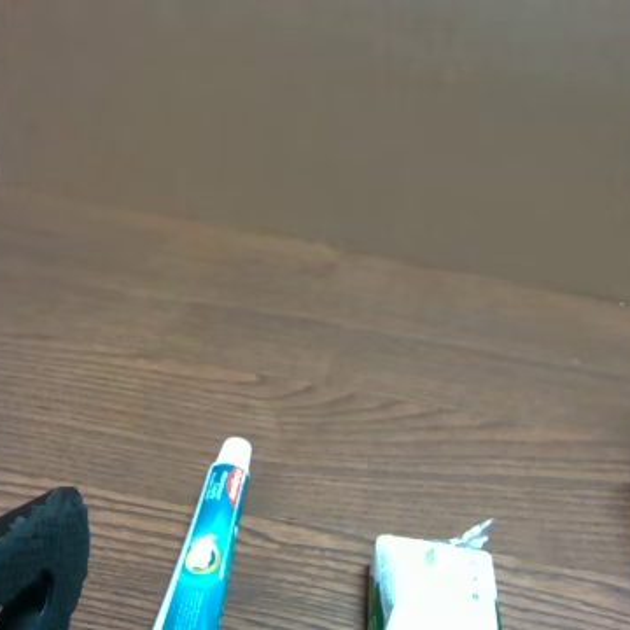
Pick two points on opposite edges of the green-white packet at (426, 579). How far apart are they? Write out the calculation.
Physical size: about 5.7 cm
Endpoints: (370, 585), (494, 574)
Apparent size = sqrt((494 - 370)^2 + (585 - 574)^2) = 124 px
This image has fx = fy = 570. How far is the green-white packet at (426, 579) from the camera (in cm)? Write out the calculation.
Distance = focal length * physical size / apparent size = 570 * 5.7 / 124 = 26.2 cm
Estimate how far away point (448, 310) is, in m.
0.54
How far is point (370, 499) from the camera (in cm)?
32.3
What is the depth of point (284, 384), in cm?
40.1
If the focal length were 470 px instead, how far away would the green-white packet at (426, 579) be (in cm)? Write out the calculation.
Distance = focal length * physical size / apparent size = 470 * 5.7 / 124 = 21.6 cm
